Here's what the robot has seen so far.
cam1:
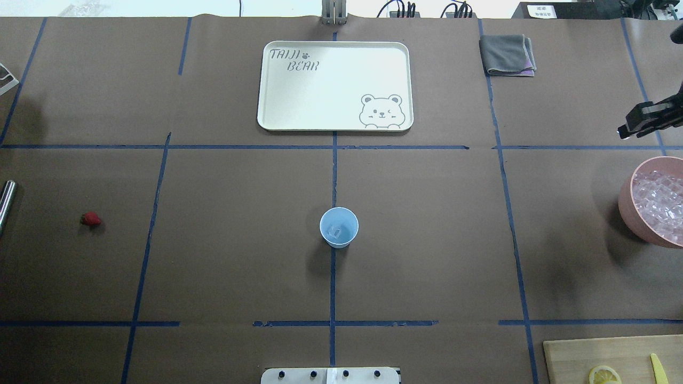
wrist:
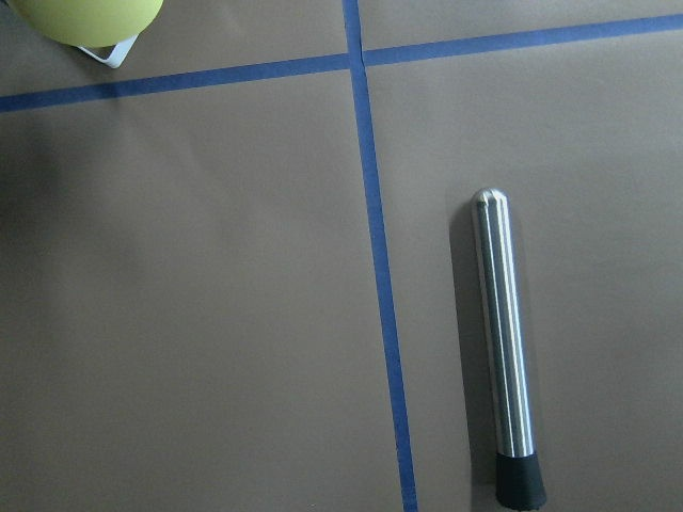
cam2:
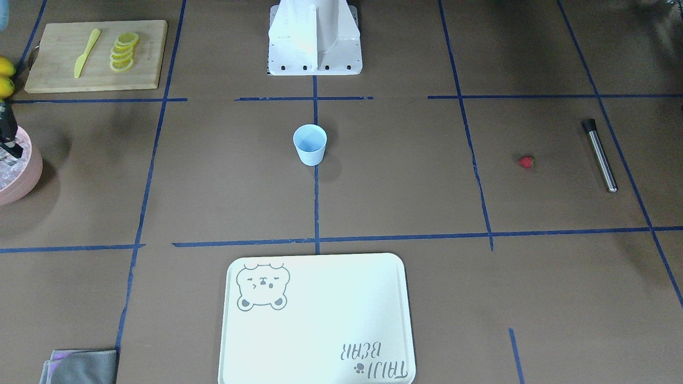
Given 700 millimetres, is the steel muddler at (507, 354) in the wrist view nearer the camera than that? Yes
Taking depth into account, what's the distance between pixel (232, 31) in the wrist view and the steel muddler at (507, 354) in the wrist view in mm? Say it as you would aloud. Two hundred seventy-one millimetres
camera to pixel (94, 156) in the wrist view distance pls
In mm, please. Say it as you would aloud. Three hundred nineteen millimetres
